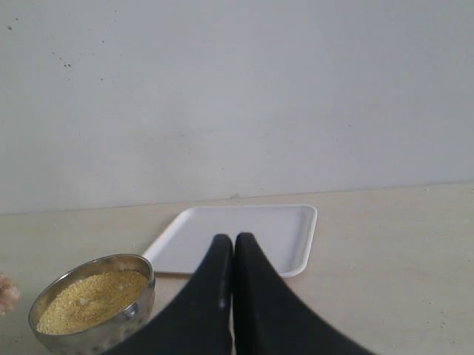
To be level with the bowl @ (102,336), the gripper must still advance 19 cm.
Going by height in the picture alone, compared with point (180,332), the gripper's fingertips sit higher.
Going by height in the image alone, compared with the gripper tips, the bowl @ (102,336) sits lower.
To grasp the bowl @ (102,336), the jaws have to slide left.
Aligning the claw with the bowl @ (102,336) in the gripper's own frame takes 13 cm left and 23 cm down.
